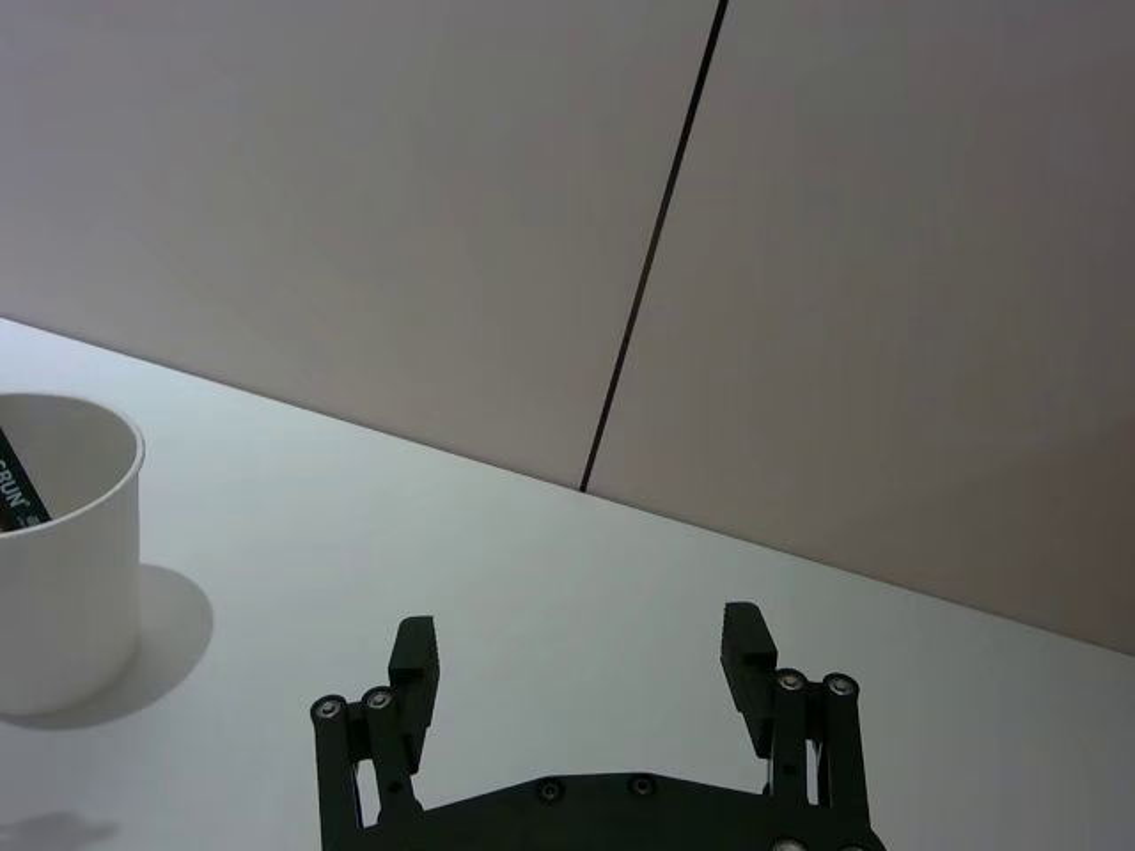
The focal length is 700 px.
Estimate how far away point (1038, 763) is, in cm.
39.0
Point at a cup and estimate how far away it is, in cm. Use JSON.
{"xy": [62, 566], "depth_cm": 24.6}
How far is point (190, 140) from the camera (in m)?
0.41
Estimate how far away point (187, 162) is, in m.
0.42
